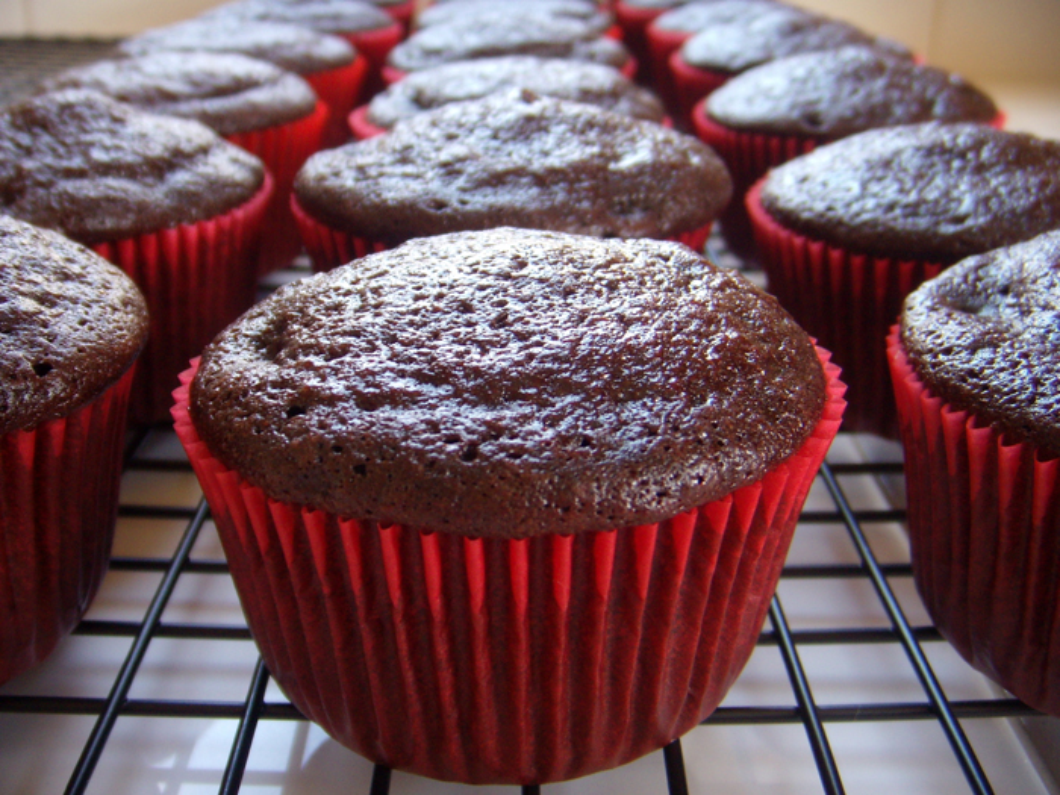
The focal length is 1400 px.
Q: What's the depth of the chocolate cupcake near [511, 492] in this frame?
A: approx. 0.138 m
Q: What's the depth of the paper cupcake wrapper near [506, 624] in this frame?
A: approx. 0.147 m
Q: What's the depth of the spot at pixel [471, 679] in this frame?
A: approx. 0.151 m
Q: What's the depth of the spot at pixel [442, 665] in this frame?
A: approx. 0.150 m
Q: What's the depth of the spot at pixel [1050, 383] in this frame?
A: approx. 0.156 m
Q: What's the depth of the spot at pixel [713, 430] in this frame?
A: approx. 0.144 m
